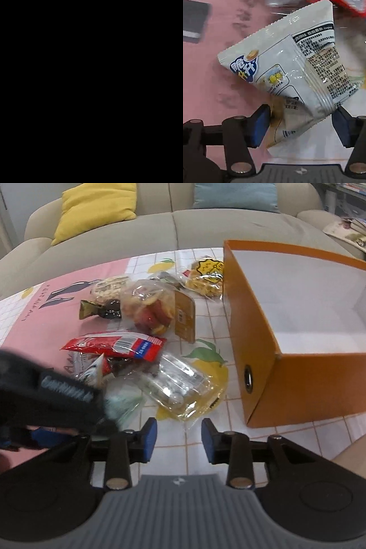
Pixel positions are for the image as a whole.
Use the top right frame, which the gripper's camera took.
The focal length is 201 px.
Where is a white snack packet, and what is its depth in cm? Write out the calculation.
Pixel: (292, 67)
Edges: (270, 24), (324, 118)
Apparent size = sqrt((324 - 270)**2 + (118 - 24)**2) = 108 px
Physical size ~ 7.3 cm
Distance = focal length * physical size / apparent size = 201 * 7.3 / 108 = 13.6 cm
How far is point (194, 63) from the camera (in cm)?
16.4
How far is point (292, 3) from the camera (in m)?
0.20
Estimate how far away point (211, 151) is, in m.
0.15
